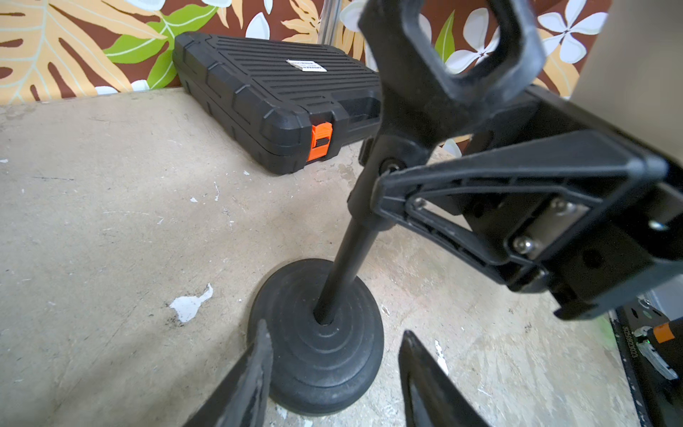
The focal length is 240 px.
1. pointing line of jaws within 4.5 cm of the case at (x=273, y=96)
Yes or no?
No
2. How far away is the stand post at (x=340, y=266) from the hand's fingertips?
The fingertips are 47 mm from the stand post at (x=340, y=266).
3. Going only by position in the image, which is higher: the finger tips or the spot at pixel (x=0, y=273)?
The spot at pixel (x=0, y=273) is higher in the image.
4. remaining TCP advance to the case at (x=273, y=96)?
Looks like 263 mm.
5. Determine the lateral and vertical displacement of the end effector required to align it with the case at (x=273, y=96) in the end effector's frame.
The alignment correction needed for the case at (x=273, y=96) in the end effector's frame is 82 mm to the left and 71 mm up.
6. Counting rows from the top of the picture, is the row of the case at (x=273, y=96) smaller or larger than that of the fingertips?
The row number is smaller for the case at (x=273, y=96).
